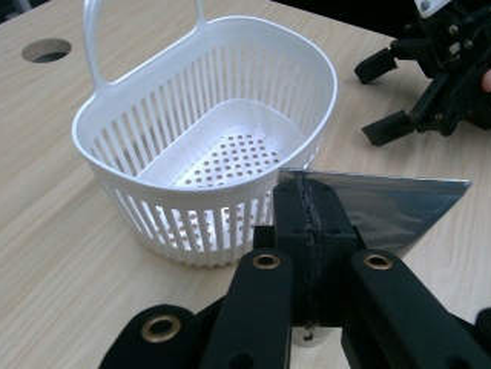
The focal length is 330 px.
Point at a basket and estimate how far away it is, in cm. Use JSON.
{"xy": [191, 128], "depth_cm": 26.6}
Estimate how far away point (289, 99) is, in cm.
26.7
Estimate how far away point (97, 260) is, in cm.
22.8
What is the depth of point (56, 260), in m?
0.226
